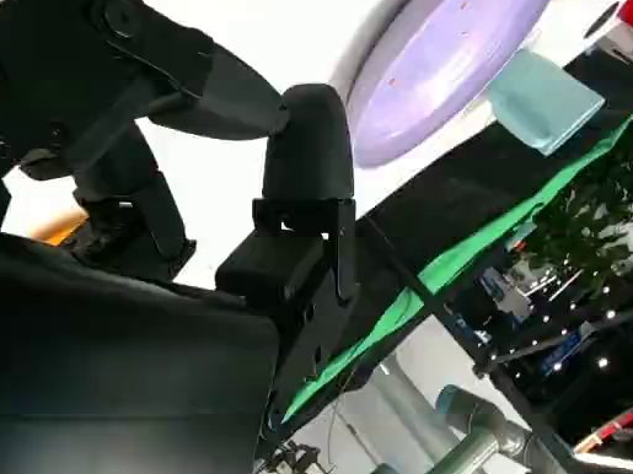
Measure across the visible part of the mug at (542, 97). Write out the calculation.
Physical size ≈ 8.0 cm
Endpoints: (512, 132), (565, 71)
Size in pixels = sqrt((565 - 512)^2 + (132 - 71)^2) = 81 px
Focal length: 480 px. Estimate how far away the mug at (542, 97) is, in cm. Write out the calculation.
Distance from the camera = focal length * physical size / size in pixels = 480 * 8.0 / 81 = 47.4 cm
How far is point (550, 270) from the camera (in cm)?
434.7
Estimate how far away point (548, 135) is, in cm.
47.2
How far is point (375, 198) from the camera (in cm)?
59.7
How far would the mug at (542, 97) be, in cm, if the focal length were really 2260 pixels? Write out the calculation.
Distance from the camera = focal length * physical size / size in pixels = 2260 * 8.0 / 81 = 223.2 cm
